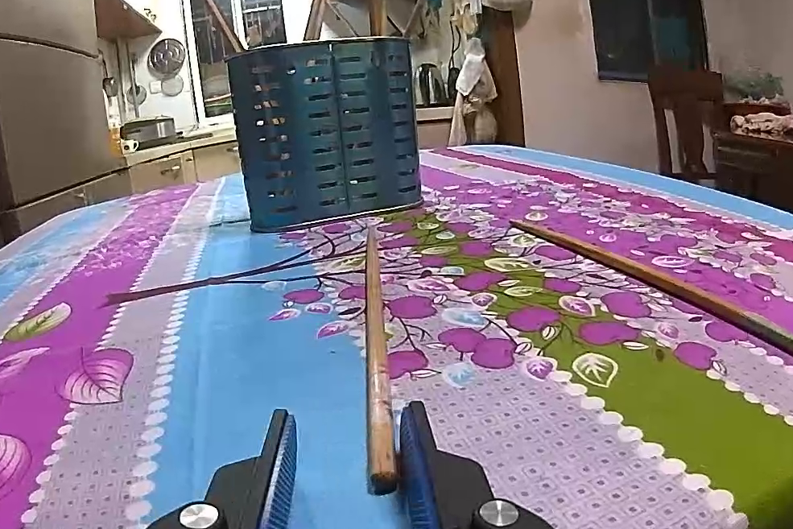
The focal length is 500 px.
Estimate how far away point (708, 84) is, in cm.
151.1
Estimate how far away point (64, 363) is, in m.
0.20
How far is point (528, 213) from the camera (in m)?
0.34
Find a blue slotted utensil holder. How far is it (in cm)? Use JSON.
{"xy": [323, 115], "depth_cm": 35.4}
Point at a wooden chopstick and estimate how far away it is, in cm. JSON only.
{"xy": [650, 275], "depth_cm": 20.8}
